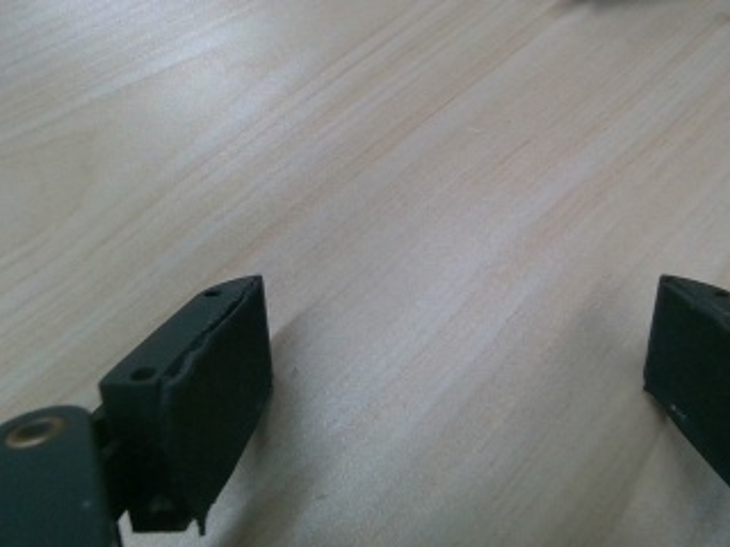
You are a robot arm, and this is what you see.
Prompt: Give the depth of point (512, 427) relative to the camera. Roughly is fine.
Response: 10 cm.

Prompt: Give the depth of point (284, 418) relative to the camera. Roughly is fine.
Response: 10 cm.

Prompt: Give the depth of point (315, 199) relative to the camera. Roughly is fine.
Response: 13 cm.

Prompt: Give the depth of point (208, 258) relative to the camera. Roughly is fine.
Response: 12 cm.

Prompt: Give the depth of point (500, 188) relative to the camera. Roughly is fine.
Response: 13 cm.

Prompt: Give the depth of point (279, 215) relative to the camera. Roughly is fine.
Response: 13 cm.

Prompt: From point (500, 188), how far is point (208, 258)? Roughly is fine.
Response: 8 cm.

